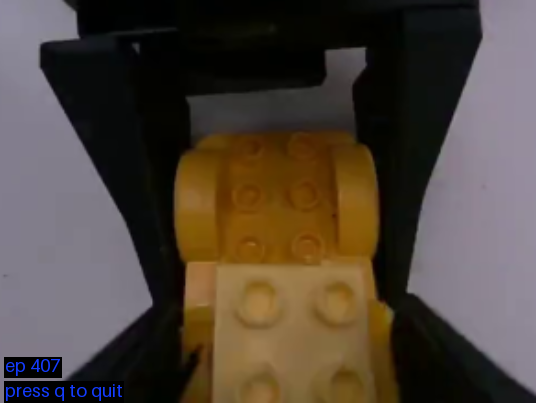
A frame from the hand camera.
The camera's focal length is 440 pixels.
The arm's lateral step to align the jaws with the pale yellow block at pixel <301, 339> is 2 millimeters right.
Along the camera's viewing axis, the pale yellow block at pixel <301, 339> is 87 millimeters out.
